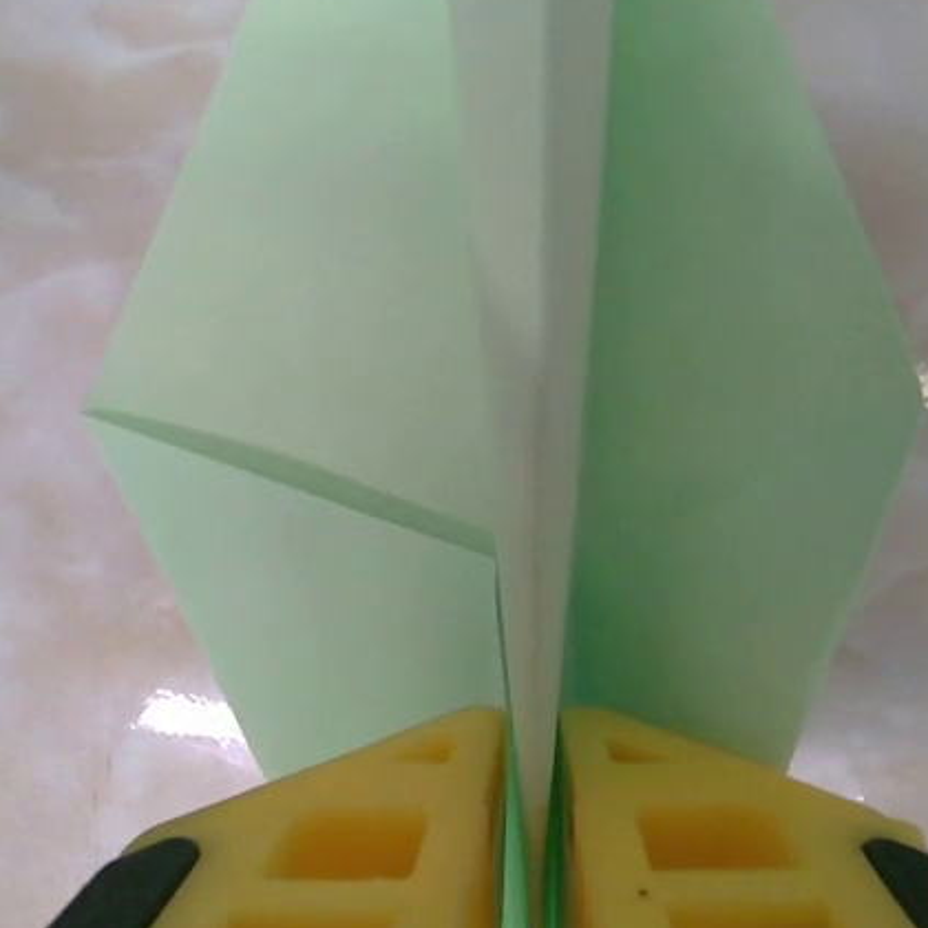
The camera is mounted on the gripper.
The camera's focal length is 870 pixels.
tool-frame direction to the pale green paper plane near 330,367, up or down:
up
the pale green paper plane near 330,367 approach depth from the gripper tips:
3.9 cm
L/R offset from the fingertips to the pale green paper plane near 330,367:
2.7 cm left
